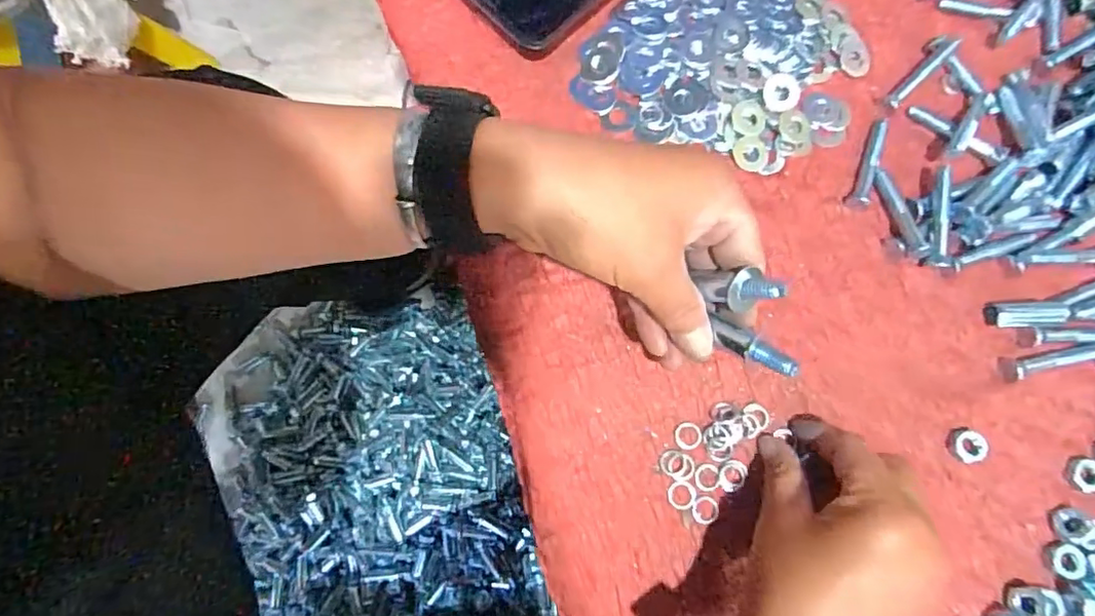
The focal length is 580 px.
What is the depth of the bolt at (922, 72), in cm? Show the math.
Endpoints: (953, 36), (888, 107)
Physical span ≈ 5.7 cm
Span in pixels = √((953 − 888)² + (107 − 36)²) = 96 px
Depth = focal length × physical span ÷ span in pixels = 580 × 5.7 ÷ 96 = 34.4 cm
